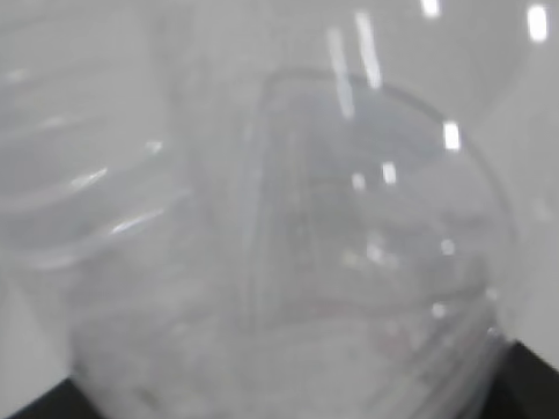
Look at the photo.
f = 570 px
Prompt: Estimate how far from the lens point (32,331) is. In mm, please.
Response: From the viewpoint of this photo, point (32,331) is 443 millimetres away.

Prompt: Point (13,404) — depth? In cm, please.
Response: Point (13,404) is at a depth of 42.3 centimetres.

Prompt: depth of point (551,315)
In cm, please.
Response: In this image, the depth of point (551,315) is roughly 30.0 centimetres.

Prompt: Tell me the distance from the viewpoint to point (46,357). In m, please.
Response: The distance between the lens and point (46,357) is 0.432 metres.

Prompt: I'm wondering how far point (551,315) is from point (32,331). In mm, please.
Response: A straight line from point (32,331) to point (551,315) would be 361 millimetres long.

